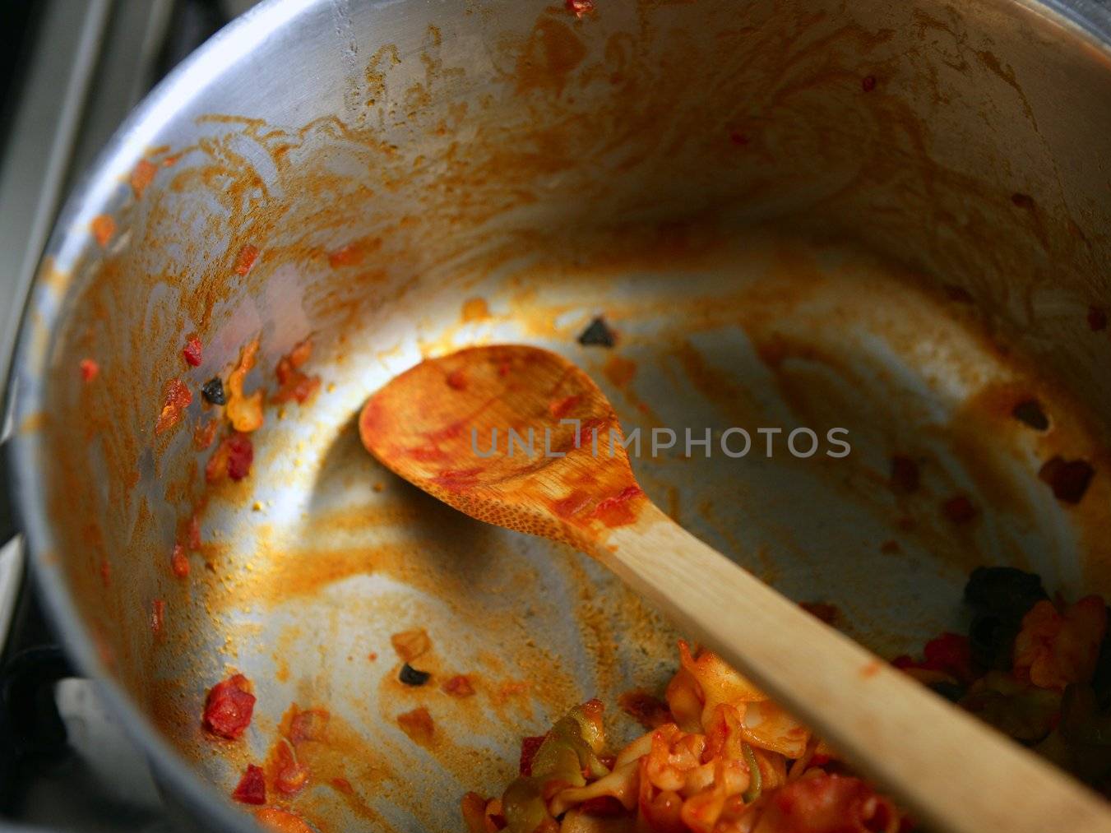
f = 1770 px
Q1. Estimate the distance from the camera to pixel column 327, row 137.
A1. 42.0cm.

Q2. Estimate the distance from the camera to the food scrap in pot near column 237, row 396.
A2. 43.6cm.

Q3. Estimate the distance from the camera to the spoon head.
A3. 43.3cm.

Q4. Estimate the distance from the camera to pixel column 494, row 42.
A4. 42.3cm.

